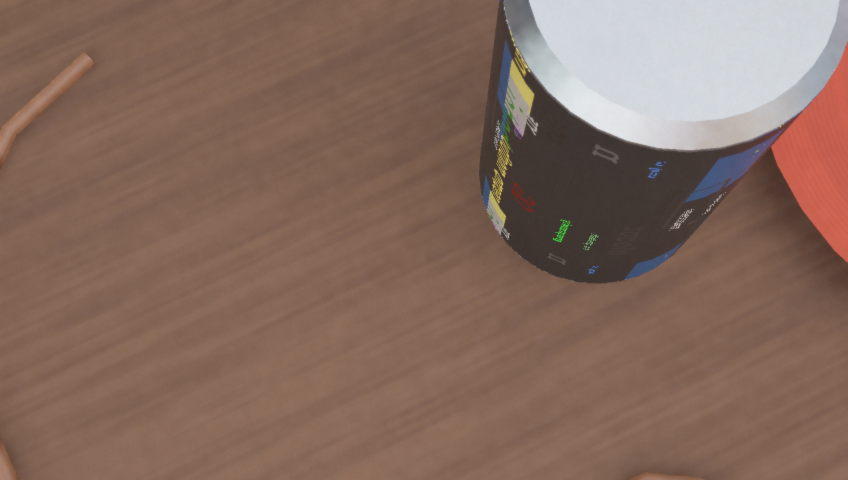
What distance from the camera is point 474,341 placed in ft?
0.999

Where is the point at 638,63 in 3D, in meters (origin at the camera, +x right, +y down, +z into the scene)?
(0.039, -0.032, 0.194)

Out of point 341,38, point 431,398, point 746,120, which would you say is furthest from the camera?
point 341,38

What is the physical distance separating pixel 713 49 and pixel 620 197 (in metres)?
0.041

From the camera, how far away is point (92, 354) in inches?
12.00

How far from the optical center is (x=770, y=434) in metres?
0.297

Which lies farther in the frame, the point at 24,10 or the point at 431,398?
the point at 24,10

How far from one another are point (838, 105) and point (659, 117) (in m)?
0.144

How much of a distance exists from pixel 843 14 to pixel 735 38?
0.021m

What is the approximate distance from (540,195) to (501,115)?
0.074 feet

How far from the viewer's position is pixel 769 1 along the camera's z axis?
19.7 cm

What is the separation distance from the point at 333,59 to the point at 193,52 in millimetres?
43

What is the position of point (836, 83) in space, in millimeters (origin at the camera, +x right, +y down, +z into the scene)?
(121, -46, 314)

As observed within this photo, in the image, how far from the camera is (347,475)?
29.6cm

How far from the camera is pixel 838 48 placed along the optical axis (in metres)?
0.197

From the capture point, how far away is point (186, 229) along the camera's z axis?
31.4 centimetres

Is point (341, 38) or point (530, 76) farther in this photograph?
point (341, 38)

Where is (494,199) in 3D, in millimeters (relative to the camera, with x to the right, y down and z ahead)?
(19, -11, 290)

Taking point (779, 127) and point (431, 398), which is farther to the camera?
point (431, 398)

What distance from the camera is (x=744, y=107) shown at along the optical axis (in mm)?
192

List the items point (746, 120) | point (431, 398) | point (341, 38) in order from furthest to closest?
point (341, 38) → point (431, 398) → point (746, 120)

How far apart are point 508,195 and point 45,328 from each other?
0.140m

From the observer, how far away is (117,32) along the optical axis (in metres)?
0.330
